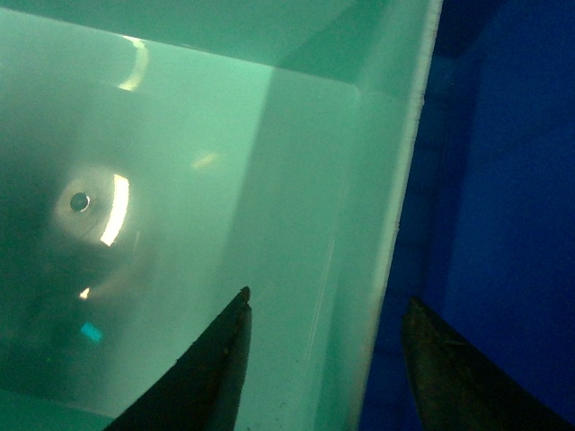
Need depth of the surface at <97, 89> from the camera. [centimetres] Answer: 20.1cm.
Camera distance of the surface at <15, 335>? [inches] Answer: 7.4in.
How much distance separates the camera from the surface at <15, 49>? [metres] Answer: 0.207m.
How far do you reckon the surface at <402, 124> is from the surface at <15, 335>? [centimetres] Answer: 21.3cm.
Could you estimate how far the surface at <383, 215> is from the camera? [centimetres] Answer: 9.6cm.
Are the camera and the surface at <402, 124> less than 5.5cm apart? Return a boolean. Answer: False
